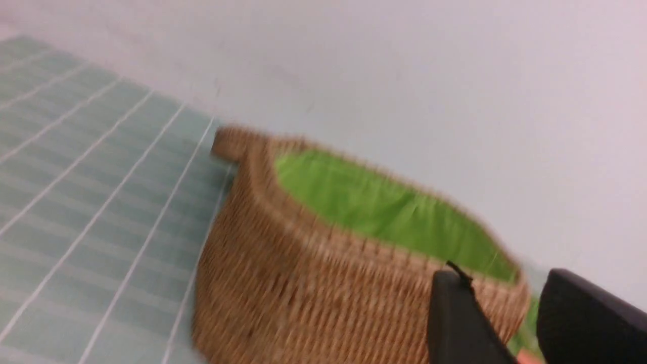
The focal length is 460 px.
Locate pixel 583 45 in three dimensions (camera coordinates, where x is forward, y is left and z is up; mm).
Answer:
(701, -394, 217)

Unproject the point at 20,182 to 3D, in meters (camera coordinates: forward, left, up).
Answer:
(0.396, 0.263, 0.005)

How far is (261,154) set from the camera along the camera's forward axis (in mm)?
354

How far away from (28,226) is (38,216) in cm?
1.7

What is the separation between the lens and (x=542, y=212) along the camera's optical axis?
84.0cm

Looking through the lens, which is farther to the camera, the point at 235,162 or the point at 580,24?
the point at 580,24

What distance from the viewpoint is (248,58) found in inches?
28.05

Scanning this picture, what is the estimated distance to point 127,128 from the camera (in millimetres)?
578

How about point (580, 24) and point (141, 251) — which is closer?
point (141, 251)

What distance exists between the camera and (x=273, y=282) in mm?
303

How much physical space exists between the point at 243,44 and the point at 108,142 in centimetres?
27.3

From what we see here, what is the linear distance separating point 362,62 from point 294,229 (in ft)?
1.583

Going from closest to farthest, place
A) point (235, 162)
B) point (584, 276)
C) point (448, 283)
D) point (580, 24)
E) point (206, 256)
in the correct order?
point (448, 283) → point (206, 256) → point (235, 162) → point (580, 24) → point (584, 276)

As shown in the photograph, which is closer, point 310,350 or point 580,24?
point 310,350

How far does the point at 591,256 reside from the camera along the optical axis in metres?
0.893

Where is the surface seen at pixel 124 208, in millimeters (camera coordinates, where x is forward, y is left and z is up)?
(436, 192, -19)

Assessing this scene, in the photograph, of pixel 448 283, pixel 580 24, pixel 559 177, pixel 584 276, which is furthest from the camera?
pixel 584 276

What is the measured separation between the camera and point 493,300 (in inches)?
13.69

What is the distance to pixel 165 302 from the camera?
36.0 centimetres

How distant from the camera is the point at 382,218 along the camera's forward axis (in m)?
0.474

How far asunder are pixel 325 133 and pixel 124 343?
0.513m

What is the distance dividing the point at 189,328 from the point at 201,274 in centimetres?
4.5

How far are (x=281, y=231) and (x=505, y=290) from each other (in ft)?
0.600
